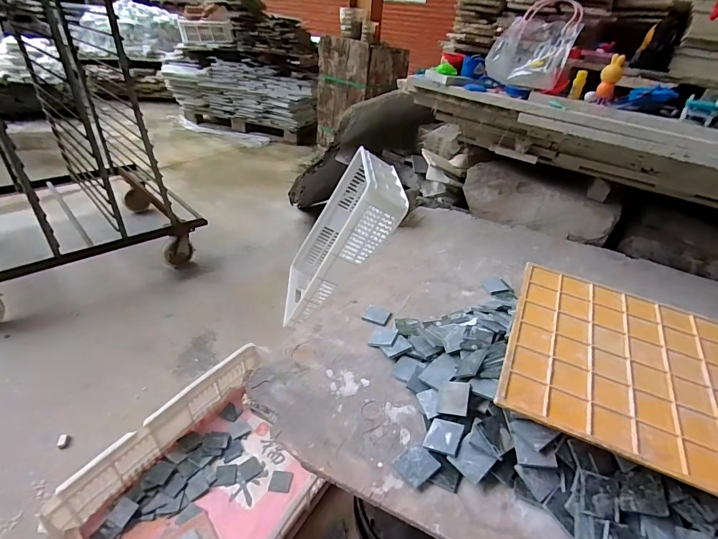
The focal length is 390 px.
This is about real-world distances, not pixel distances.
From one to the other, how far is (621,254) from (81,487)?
1.456 meters

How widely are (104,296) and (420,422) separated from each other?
1510mm

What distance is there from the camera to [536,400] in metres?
0.473

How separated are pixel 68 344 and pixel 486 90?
1535 millimetres

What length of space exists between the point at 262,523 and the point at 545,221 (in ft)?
3.588

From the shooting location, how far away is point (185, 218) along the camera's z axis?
1.724 meters

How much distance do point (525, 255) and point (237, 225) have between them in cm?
145.9

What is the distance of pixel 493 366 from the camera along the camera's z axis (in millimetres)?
577

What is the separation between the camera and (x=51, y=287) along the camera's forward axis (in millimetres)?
1532

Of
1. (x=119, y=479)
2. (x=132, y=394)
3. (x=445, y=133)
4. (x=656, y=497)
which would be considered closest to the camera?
(x=656, y=497)

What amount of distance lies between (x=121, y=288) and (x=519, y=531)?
1.659 m

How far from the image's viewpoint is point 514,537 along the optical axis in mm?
460

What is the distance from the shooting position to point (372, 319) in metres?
0.786

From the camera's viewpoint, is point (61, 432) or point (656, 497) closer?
point (656, 497)

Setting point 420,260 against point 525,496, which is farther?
point 420,260

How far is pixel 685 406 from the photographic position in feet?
1.599

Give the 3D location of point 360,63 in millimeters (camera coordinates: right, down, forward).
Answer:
(11, -1093, 2096)

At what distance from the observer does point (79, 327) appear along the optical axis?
1.426 m

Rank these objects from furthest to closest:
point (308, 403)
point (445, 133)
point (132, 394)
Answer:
point (445, 133) > point (132, 394) > point (308, 403)

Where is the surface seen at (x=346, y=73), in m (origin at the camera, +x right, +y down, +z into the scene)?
(-0.069, -1.098, 2.217)

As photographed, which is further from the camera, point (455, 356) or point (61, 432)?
point (61, 432)

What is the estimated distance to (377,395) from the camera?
0.624m

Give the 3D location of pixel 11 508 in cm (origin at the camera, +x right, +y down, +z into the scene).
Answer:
(-81.7, 56.5, 92.5)
